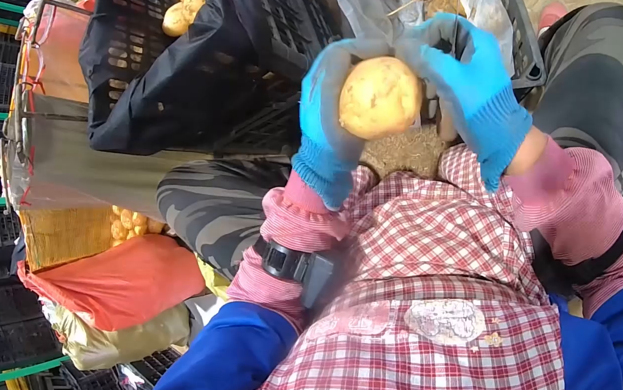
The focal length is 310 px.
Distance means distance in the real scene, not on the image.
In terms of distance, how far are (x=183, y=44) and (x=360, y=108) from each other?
0.209m

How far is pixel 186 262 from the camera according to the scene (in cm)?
98.5

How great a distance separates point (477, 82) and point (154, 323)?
3.847ft

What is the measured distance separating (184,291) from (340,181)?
3.001 feet

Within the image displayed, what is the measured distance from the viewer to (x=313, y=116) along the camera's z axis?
275 mm

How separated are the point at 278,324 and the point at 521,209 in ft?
0.879

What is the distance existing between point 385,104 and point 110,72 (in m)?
0.507

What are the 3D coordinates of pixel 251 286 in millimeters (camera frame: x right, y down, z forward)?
(-70, 107, 342)

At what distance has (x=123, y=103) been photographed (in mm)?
343

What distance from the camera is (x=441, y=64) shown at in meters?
0.205

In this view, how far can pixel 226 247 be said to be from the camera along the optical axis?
1.543 feet

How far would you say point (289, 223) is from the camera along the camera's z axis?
1.072 feet

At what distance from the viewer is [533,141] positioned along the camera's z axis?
20.8 cm

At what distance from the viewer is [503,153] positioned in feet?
0.680

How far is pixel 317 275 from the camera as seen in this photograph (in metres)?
0.320

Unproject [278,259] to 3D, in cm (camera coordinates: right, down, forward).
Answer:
(-3.6, 7.2, 33.4)

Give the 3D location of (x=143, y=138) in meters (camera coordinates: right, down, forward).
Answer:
(-0.266, -0.079, 0.425)

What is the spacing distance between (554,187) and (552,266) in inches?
4.55
